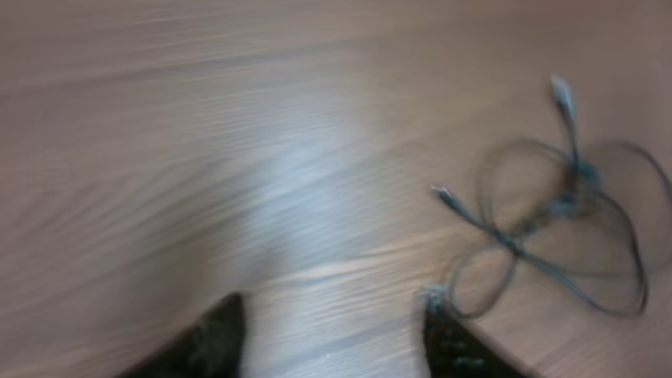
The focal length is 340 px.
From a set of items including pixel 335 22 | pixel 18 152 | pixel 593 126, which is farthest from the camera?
pixel 593 126

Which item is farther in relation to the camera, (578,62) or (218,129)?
(578,62)

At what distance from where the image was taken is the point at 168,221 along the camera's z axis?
0.296 metres

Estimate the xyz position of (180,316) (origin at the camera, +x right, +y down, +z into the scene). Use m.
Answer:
(-0.135, 0.109, 0.292)

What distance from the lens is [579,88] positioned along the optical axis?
0.423m

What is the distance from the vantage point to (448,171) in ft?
1.205

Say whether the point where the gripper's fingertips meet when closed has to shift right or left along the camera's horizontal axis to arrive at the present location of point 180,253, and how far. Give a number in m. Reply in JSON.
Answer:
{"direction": "left", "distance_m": 0.136}

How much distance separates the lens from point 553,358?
38.1 centimetres

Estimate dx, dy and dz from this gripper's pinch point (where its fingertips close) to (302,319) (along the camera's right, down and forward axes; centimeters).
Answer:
(-3.1, 8.7, 22.2)

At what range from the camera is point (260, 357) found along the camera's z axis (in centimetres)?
30.5

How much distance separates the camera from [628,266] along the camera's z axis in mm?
418

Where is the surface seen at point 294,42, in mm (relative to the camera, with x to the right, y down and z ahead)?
(-42, -146, 338)

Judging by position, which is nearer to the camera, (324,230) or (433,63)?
(324,230)

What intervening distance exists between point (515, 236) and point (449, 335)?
14.16 inches

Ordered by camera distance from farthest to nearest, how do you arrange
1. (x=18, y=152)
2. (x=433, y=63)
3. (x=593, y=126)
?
(x=593, y=126)
(x=433, y=63)
(x=18, y=152)

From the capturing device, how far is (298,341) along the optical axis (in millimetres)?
314

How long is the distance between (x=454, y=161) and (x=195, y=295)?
0.947ft

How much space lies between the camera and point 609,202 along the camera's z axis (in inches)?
16.51

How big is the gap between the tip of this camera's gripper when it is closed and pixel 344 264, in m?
0.239

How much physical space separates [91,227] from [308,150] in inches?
7.71

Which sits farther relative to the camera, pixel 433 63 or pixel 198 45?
pixel 433 63

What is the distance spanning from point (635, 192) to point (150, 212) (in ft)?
1.838

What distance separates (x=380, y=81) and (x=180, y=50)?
0.641ft

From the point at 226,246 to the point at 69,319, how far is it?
0.132 m

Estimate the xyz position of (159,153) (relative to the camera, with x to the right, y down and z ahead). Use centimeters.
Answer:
(-15.7, -3.1, 29.9)

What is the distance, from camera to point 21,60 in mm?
280

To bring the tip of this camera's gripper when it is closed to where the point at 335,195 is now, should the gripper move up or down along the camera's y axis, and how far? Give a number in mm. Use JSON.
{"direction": "up", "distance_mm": 28}
